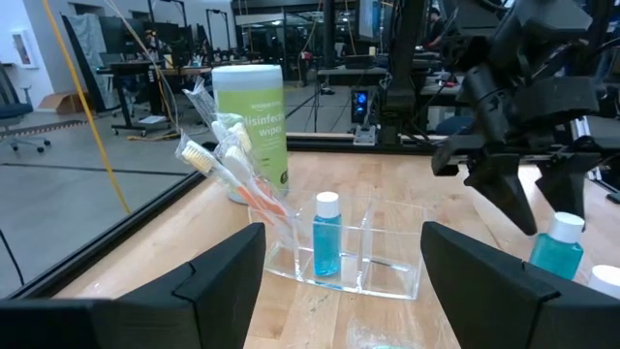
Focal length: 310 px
Let me know the depth of point 148,101.
A: 7.29 m
B: 11.46 m
C: 18.01 m
D: 4.64 m

D

Please report the distance between the lens and point 524,247.
A: 0.21 m
B: 0.38 m

B

how far is it point 148,101 to point 77,220
A: 0.59 m
B: 1.72 m
C: 1.01 m
D: 2.93 m

D

which of point 359,60 and point 100,175 does the camera see from farther away
A: point 100,175
B: point 359,60

A

Judging from the image, how far is point 63,225 from point 100,175?
A: 0.95 m
B: 1.43 m

A

Distance from point 362,299 to point 359,60?
A: 0.75 m
B: 1.20 m

B

How far into the scene is point 77,220, counting from the camera?
A: 2.20 m
B: 1.01 m
C: 4.81 m
D: 10.49 m

A

How much further from the lens than point 362,299 is point 63,225?
A: 3.03 m
B: 8.26 m
C: 5.00 m
D: 1.84 m

D

